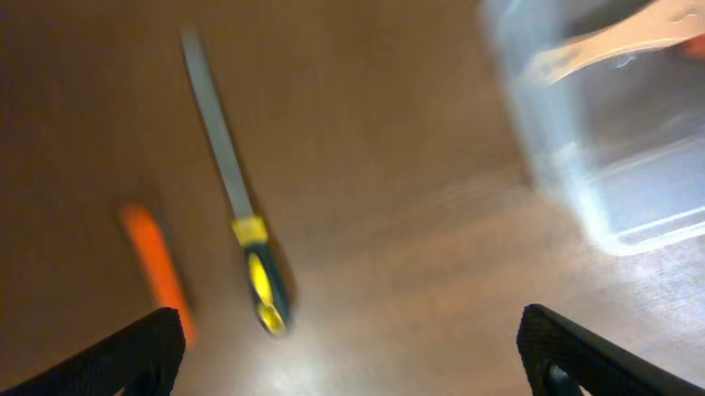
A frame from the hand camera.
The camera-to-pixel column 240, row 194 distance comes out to 32 centimeters.
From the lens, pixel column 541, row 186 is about 30 centimeters away.
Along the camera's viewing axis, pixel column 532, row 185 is 30 centimeters out.
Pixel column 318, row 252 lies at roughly 33 centimeters from the camera.
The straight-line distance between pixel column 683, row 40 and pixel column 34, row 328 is 64 centimeters.
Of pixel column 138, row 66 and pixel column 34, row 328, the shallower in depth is pixel column 138, row 66.
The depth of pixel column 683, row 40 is 26 centimeters.
